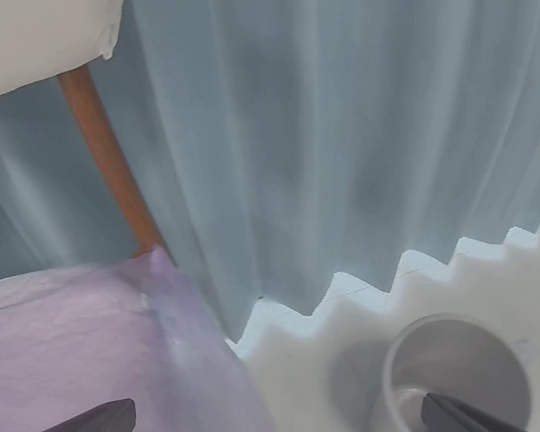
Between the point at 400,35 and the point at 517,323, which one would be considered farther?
the point at 517,323

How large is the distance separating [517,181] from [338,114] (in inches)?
23.26

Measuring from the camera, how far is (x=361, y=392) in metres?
0.574

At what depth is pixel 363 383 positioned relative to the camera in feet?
1.929

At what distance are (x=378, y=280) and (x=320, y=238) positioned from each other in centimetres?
27.8

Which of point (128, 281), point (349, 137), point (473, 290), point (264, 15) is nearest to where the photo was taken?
point (128, 281)

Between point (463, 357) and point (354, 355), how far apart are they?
238 mm

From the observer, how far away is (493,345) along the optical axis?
44.2cm

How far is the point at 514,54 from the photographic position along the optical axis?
0.461 m

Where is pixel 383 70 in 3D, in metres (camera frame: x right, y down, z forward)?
(0.180, -0.236, 0.462)

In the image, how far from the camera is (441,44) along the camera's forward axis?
409mm

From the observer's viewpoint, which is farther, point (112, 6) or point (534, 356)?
point (534, 356)

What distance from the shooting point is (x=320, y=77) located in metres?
0.414

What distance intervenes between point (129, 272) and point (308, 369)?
0.501 m

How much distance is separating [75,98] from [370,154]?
49.0 cm

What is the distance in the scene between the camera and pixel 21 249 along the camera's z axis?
1.464ft

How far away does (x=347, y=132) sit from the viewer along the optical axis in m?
0.509

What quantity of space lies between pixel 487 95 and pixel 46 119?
74.4 cm

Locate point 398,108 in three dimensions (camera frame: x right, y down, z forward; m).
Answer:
(0.220, -0.188, 0.500)

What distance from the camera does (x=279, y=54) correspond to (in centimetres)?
40.6

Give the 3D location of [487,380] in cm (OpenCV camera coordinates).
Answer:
(41.6, 30.3, 45.8)

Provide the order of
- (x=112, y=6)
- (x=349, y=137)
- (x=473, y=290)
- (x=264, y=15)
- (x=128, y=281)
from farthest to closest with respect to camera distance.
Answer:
(x=473, y=290) > (x=349, y=137) > (x=264, y=15) > (x=128, y=281) > (x=112, y=6)
